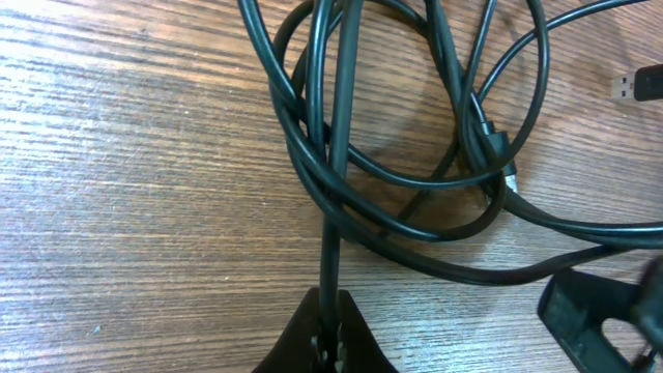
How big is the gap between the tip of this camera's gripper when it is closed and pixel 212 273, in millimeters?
40

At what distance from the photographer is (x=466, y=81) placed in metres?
0.13

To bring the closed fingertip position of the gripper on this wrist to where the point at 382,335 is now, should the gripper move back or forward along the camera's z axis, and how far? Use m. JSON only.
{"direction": "forward", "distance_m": 0.038}

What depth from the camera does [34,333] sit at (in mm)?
93

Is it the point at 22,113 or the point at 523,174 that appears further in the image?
the point at 523,174

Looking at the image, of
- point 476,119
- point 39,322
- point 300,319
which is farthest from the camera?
point 476,119

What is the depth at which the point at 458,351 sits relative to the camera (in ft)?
0.49

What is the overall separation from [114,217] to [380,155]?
8.7 centimetres

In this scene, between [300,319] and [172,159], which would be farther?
[172,159]

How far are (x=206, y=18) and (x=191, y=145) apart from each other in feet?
0.12

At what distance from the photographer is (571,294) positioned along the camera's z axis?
0.09m

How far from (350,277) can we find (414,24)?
9.5 centimetres

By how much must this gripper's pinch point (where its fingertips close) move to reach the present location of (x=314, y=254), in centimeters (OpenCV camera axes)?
(-0.5, -1.0, 2.4)

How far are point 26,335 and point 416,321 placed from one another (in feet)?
0.42

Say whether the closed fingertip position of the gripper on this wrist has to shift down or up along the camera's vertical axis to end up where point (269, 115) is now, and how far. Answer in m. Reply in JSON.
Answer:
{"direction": "up", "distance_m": 0.057}

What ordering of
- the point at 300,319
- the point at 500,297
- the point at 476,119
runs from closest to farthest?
the point at 300,319 → the point at 476,119 → the point at 500,297

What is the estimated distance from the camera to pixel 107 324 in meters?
0.10

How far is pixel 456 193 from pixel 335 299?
79mm

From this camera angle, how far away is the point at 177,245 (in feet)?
0.34

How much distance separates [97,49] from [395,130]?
9.5 cm

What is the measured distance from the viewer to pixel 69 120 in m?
0.09

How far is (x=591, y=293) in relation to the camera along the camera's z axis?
8.9 centimetres

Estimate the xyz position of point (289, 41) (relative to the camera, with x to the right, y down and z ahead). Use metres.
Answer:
(-0.014, -0.047, 0.108)

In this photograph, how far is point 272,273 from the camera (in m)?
0.12

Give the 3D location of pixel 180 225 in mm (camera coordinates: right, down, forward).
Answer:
(-46, 12, 103)

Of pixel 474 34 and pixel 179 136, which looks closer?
pixel 179 136

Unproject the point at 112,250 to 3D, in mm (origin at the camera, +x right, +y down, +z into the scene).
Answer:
(-64, 18, 97)
